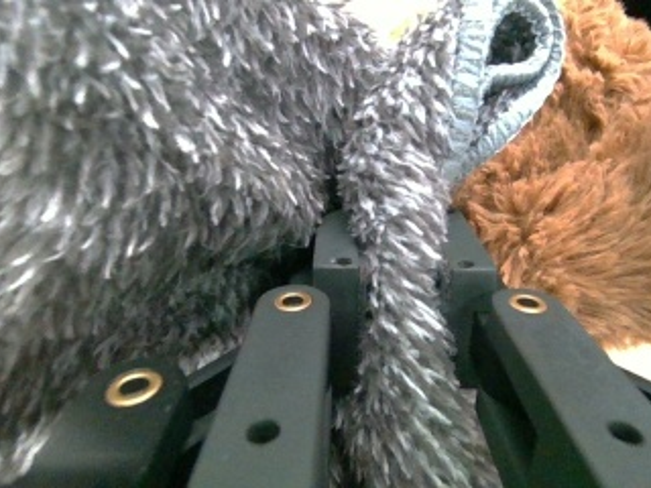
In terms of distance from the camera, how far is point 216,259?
0.313ft

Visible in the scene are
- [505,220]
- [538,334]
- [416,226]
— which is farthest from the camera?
[505,220]

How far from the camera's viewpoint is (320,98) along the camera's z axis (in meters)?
0.10

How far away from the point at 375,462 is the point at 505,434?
0.03 metres

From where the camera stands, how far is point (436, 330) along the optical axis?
0.269 ft

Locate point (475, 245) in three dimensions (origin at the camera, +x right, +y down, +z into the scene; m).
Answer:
(0.031, 0.000, 0.090)

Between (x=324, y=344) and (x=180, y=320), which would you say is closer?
(x=324, y=344)

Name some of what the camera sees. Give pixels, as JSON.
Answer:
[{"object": "grey garment", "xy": [133, 153]}]

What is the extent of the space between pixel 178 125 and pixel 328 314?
0.144 ft

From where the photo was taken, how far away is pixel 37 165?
7.8 centimetres

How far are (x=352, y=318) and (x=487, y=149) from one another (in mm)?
57

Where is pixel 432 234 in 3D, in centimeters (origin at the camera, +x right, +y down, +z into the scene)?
(2.2, -0.2, 9.0)

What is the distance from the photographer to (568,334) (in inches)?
2.58

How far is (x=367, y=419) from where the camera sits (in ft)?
0.27

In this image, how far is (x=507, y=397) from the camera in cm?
7.1

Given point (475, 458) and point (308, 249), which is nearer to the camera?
point (475, 458)

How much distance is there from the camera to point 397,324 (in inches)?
3.24

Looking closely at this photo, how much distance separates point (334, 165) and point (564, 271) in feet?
0.31
